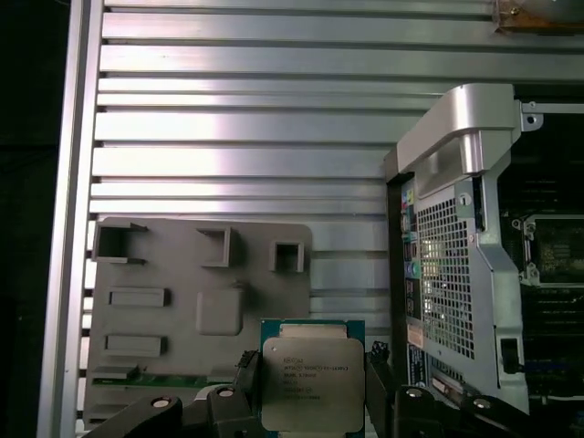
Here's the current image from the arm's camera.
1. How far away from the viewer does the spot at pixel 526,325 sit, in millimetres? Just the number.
358
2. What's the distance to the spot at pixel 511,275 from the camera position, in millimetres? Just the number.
212
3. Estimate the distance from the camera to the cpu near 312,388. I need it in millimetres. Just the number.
148
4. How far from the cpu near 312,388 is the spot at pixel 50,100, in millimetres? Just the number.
1473
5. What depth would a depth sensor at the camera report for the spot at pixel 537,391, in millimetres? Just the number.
294
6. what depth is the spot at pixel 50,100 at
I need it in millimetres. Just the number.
1247
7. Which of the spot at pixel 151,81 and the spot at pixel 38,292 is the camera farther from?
spot at pixel 38,292
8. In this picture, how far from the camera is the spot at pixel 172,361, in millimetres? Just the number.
359
